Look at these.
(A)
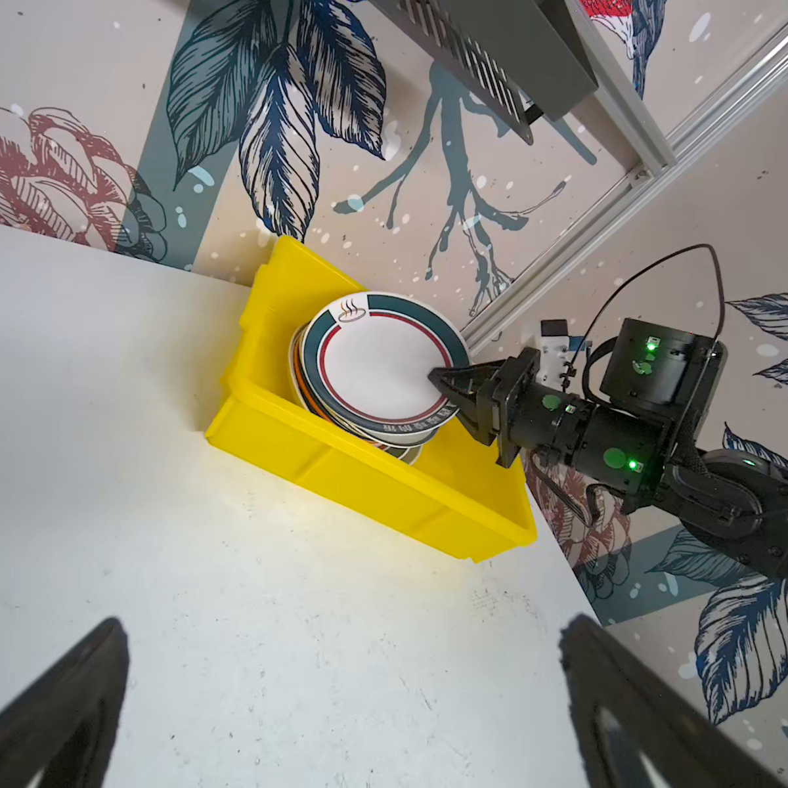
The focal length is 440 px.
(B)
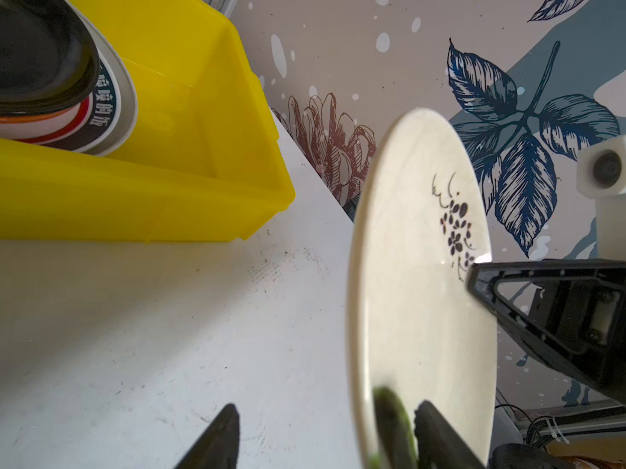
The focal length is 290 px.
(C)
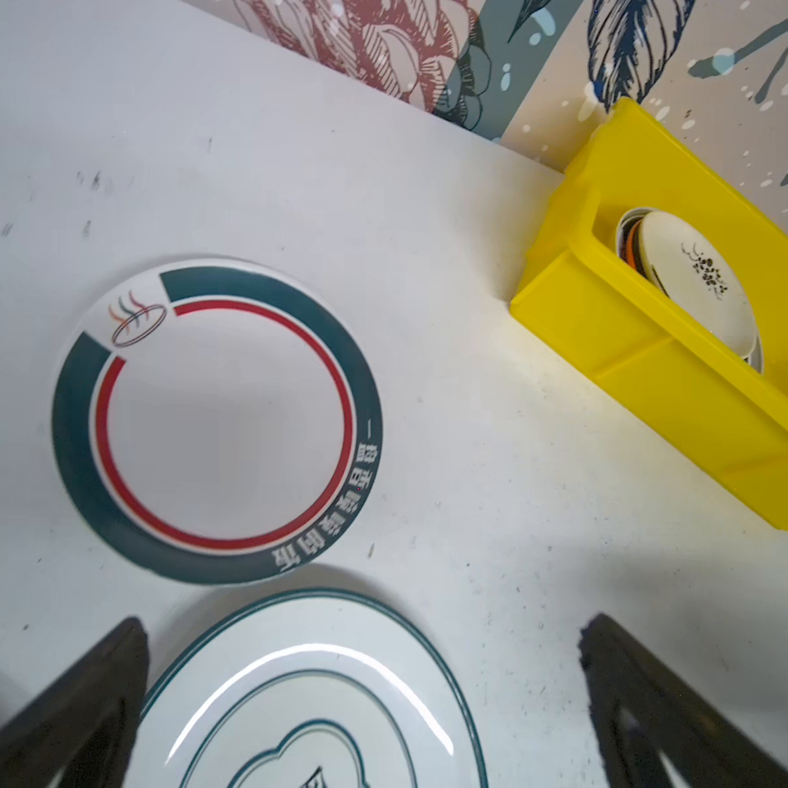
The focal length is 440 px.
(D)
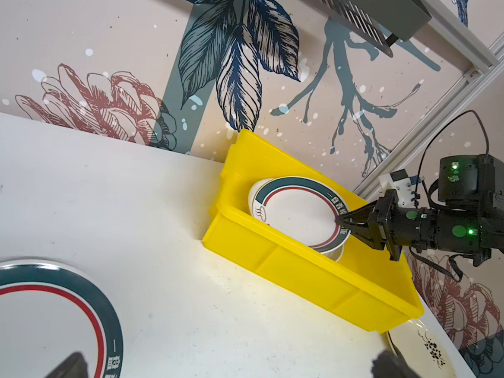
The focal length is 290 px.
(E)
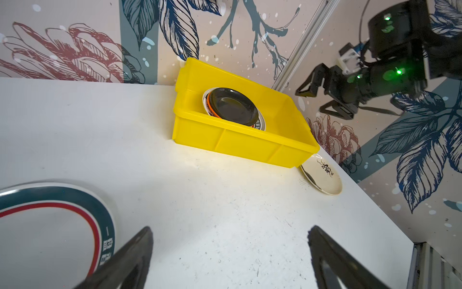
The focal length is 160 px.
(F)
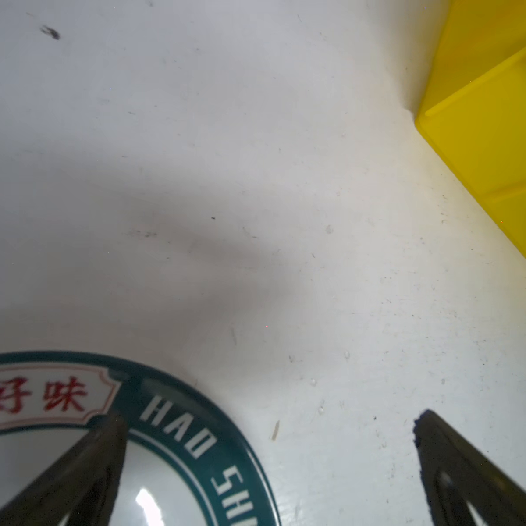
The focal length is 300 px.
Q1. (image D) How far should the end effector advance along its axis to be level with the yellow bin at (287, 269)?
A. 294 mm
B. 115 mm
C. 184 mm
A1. A. 294 mm

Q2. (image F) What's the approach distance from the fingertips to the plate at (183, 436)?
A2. 11 mm.

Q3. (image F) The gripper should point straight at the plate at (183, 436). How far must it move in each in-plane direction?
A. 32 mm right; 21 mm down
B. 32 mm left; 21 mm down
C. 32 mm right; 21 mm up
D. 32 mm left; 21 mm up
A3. B. 32 mm left; 21 mm down

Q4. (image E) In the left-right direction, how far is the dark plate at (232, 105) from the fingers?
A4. 13 mm right.

